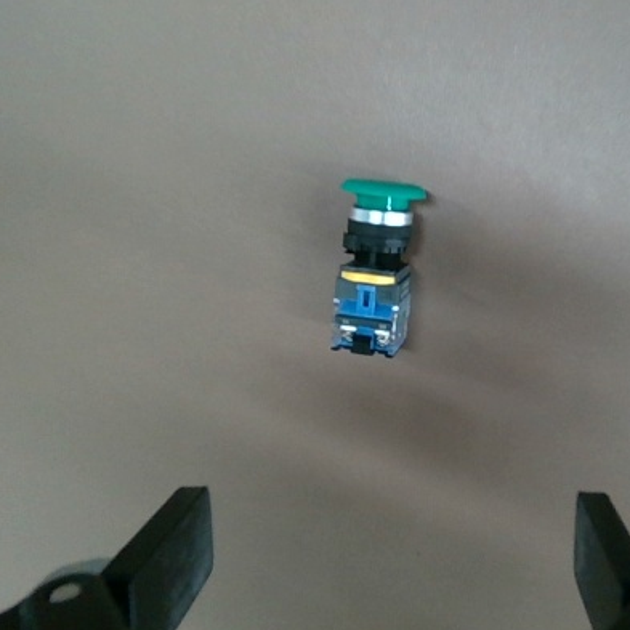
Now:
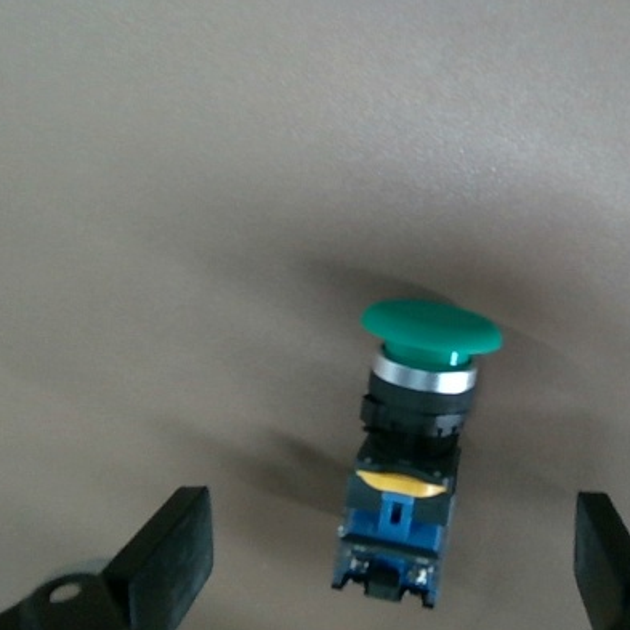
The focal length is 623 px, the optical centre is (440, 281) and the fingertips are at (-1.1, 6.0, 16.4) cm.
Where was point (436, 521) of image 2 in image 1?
[390, 303]
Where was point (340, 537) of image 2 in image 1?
[334, 318]
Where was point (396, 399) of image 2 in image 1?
[362, 230]
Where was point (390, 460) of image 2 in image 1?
[360, 266]
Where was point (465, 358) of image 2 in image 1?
[404, 204]
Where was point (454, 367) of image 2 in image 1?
[395, 209]
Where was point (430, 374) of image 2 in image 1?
[380, 213]
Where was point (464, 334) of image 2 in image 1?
[402, 189]
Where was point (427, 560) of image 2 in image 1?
[386, 326]
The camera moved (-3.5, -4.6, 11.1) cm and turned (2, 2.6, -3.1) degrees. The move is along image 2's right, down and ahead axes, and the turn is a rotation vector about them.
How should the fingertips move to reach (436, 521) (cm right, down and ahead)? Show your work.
In image 1: (390, 303)
Lens distortion: small
Without the rotation = (390, 303) rotated by (-2, -2.6, 3.1) degrees = (360, 321)
Disparity in y = 321 - 521 = -200 px
Pixels from centre = 321 - 281 = 40 px
Depth = (focal length · move down - pixels from centre · move ahead) / disparity = (623 · (-4.6) - 40 · 11.1) / (-200) = (-2865.8 - 444) / (-200) = -3309.8 / (-200) = 16.5 cm
Right of the camera = (x - centre x) · depth / focal length = (436 - 440) · 16.5 / 623 = -0.1 cm
Down from the camera = (y - centre y) · depth / focal length = (521 - 281) · 16.5 / 623 = 6.4 cm
From the fingertips = (right, down, depth) - fingertips = (-0.1, 6.4, 16.5) - (-1.1, 6.0, 16.4) = (1.0, 0.4, 0.1) cm
Between the fingers? yes
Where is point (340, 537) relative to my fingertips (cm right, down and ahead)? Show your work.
In image 1: (334, 318)
Lens distortion: small
Without the rotation = (334, 318) rotated by (-2, -2.6, 3.1) degrees = (302, 334)
Disparity in y = 334 - 537 = -203 px
Pixels from centre = 334 - 281 = 53 px
Depth = (focal length · move down - pixels from centre · move ahead) / disparity = (623 · (-4.6) - 53 · 11.1) / (-203) = (-2865.8 - 588.3) / (-203) = -3454.1 / (-203) = 17.0 cm
Right of the camera = (x - centre x) · depth / focal length = (340 - 440) · 17.0 / 623 = -2.7 cm
Down from the camera = (y - centre y) · depth / focal length = (537 - 281) · 17.0 / 623 = 7.0 cm
From the fingertips = (right, down, depth) - fingertips = (-2.7, 7.0, 17.0) - (-1.1, 6.0, 16.4) = (-1.6, 1.0, 0.6) cm
Between the fingers? maybe
